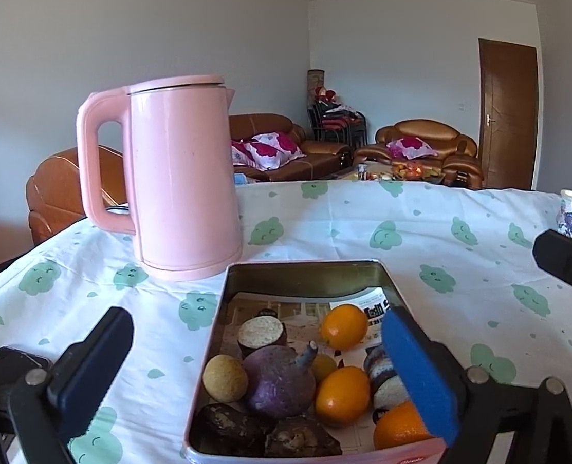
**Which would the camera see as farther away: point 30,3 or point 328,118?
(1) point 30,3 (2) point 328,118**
(2) point 328,118

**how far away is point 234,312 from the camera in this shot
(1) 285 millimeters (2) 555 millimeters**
(1) 285 millimeters

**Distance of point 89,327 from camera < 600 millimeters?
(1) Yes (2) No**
(1) Yes

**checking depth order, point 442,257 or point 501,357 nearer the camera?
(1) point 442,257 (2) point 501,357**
(2) point 501,357

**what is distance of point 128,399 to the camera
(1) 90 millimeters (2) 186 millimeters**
(2) 186 millimeters

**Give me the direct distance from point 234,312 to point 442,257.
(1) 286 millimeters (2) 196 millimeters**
(1) 286 millimeters

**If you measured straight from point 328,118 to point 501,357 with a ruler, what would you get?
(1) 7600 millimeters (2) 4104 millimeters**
(2) 4104 millimeters

